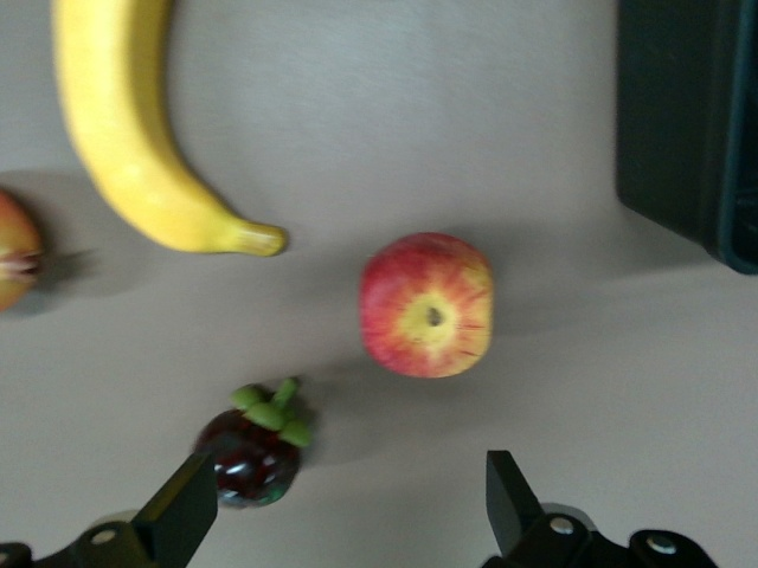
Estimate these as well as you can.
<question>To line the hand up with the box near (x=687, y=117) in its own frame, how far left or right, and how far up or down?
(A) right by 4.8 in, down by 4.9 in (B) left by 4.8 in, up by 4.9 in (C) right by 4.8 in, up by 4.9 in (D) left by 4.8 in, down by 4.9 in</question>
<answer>C</answer>
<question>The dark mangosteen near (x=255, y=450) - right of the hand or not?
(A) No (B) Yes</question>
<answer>A</answer>
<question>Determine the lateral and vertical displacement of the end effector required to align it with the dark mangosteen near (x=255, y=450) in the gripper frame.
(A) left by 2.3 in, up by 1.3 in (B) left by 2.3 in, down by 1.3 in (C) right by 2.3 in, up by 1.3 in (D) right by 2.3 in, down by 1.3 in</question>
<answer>B</answer>
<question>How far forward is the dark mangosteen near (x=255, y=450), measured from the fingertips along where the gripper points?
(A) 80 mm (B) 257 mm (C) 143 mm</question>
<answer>A</answer>
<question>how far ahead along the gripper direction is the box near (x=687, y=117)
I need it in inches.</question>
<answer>0.5 in</answer>
